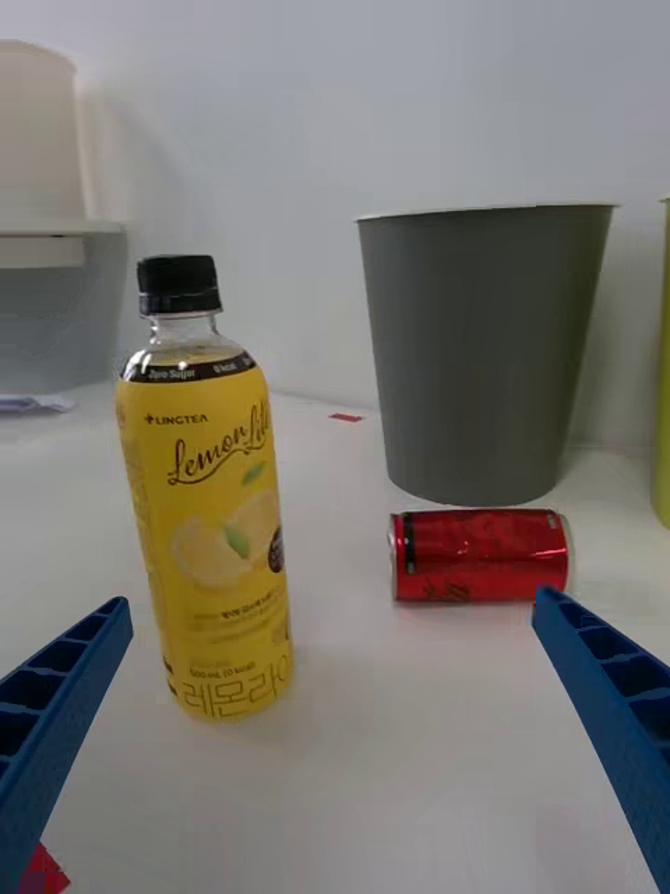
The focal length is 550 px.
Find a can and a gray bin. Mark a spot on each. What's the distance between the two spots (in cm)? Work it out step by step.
Can: at (479, 555), depth ≈ 31.2 cm
Gray bin: at (482, 351), depth ≈ 39.9 cm
Gap in the image plane ≈ 13.4 cm
Depth gap = 39.9 - 31.2 = 8.7 cm
Straight-line distance = √(gap in the image plane² + depth gap²) = √(13.4² + 8.7²) = 16.0 cm
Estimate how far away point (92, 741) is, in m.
0.25
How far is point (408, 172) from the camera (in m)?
0.58
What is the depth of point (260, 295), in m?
0.78
